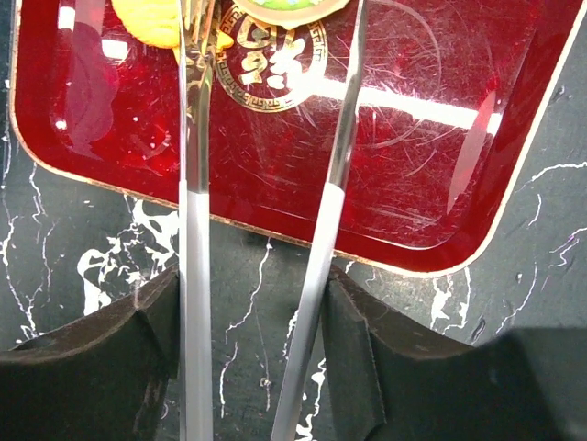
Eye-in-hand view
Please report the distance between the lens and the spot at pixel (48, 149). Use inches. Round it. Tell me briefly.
From the lens, the spot at pixel (48, 149) is about 8 inches away.
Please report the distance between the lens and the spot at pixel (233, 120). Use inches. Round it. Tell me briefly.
From the lens, the spot at pixel (233, 120) is about 8 inches away.
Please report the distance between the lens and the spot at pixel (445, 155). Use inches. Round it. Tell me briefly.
From the lens, the spot at pixel (445, 155) is about 8 inches away.
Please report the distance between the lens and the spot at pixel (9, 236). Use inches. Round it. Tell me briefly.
From the lens, the spot at pixel (9, 236) is about 9 inches away.
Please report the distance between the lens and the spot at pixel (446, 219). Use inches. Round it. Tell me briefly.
From the lens, the spot at pixel (446, 219) is about 8 inches away.
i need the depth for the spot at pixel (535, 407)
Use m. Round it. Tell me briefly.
Measured from the camera, the spot at pixel (535, 407) is 0.03 meters away.
